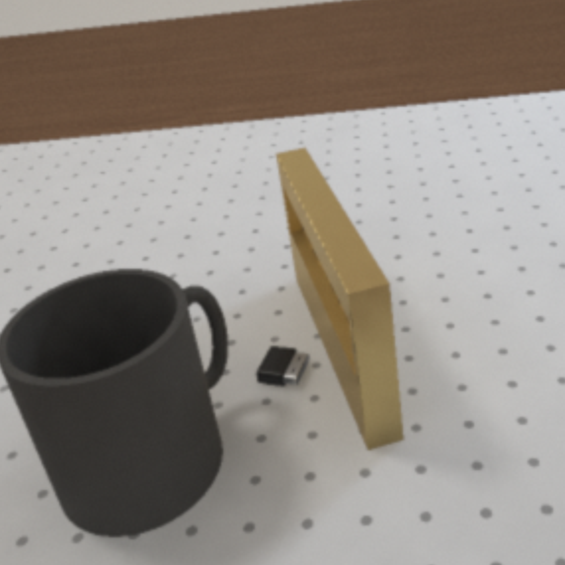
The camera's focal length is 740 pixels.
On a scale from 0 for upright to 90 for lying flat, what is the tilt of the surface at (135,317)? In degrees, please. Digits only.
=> 0
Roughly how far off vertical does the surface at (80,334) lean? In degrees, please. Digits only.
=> 0
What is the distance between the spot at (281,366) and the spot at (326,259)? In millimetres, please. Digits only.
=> 103
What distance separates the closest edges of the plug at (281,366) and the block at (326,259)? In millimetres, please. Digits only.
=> 12
